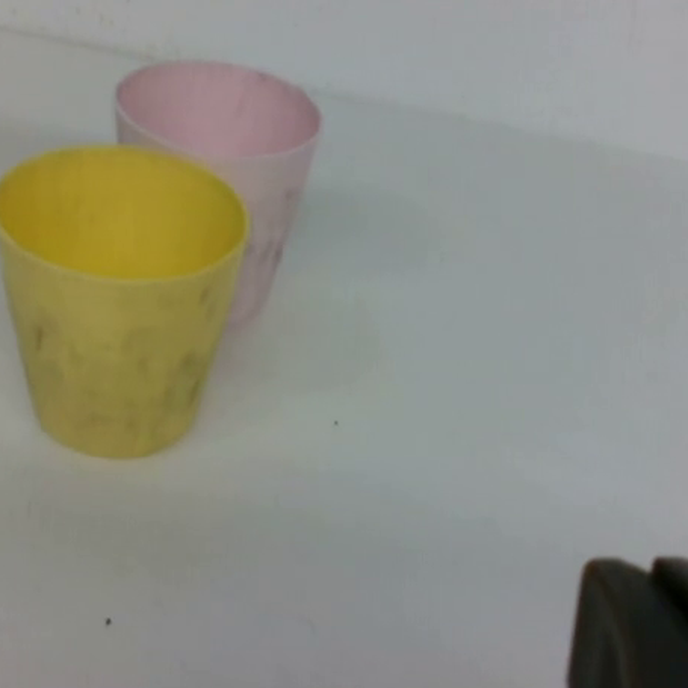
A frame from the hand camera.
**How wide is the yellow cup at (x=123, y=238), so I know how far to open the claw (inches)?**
Approximately 2.6in.

